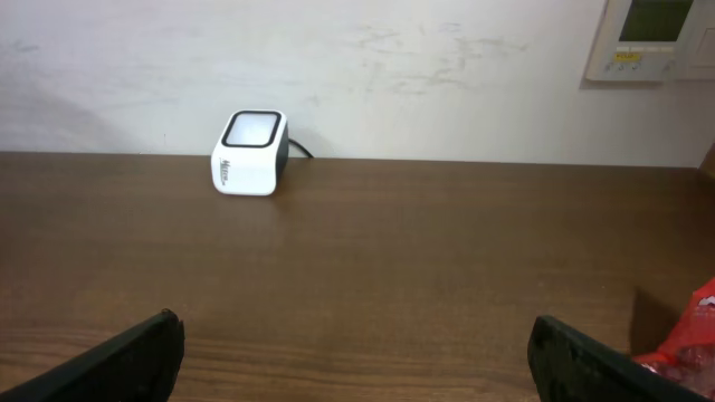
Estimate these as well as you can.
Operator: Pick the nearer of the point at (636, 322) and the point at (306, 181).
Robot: the point at (636, 322)
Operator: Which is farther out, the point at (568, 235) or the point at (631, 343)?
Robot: the point at (568, 235)
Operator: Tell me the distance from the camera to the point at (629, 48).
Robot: about 539 mm
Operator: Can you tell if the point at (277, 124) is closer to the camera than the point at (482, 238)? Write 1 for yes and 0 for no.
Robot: 0
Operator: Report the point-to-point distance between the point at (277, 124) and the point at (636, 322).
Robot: about 476 mm
